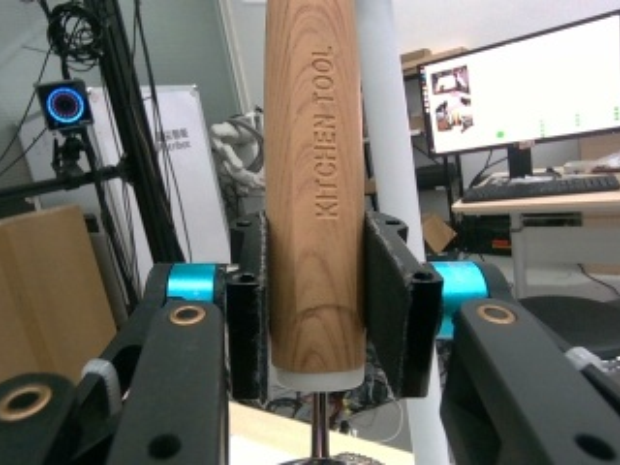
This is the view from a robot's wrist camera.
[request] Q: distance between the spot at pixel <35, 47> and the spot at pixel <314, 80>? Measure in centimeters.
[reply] Straight line: 303.4 centimeters.
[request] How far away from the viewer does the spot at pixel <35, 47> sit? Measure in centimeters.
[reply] I'd say 238.9 centimeters.
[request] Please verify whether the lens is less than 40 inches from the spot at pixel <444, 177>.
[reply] No.
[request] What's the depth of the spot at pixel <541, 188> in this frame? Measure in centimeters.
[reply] Maybe 139.0 centimeters.
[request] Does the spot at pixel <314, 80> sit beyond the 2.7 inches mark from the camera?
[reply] Yes.
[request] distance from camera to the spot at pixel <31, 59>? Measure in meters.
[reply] Somewhere near 2.369 meters.
